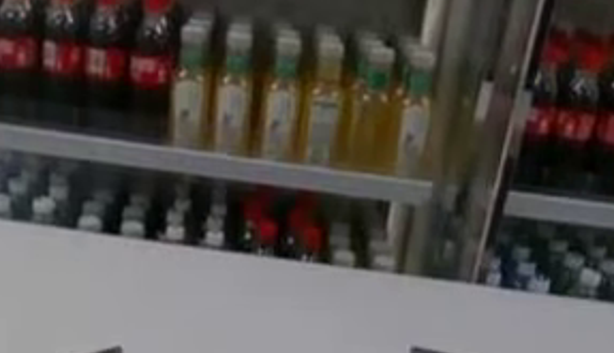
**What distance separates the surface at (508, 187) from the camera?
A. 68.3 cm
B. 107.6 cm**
B.

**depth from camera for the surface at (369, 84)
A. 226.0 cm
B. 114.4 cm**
B.

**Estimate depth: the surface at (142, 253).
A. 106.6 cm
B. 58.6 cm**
B.

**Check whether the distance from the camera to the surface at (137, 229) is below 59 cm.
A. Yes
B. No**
B.

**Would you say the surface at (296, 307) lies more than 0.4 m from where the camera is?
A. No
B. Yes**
B.

